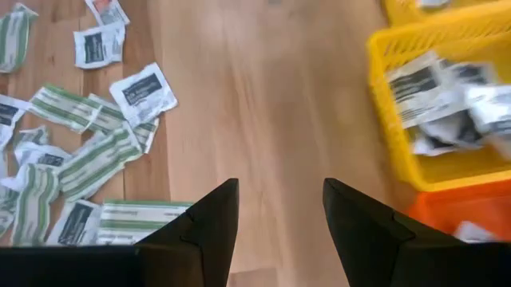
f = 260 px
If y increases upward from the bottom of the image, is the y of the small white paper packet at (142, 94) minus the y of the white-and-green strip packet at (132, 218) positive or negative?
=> positive
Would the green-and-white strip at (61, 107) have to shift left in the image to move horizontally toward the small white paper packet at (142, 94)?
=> no
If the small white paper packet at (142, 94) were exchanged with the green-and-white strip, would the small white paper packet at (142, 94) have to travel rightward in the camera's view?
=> no
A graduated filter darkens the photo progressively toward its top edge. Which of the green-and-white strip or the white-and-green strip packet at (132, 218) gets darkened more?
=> the green-and-white strip
